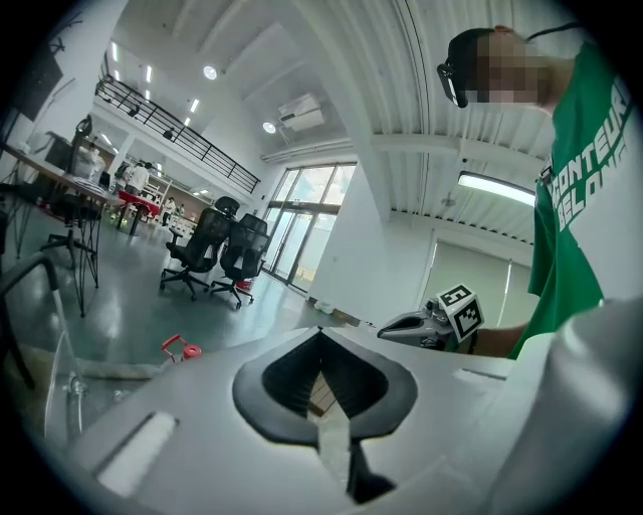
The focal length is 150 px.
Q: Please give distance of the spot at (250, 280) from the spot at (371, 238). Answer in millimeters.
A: approximately 2670 millimeters
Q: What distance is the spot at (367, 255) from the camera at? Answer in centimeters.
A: approximately 328.4 centimeters
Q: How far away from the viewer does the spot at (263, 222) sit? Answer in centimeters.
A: approximately 167.0 centimeters
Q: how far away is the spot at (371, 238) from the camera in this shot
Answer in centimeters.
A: approximately 333.8 centimeters
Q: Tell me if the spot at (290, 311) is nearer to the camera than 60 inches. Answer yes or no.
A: no
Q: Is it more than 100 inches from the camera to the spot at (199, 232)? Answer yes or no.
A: no
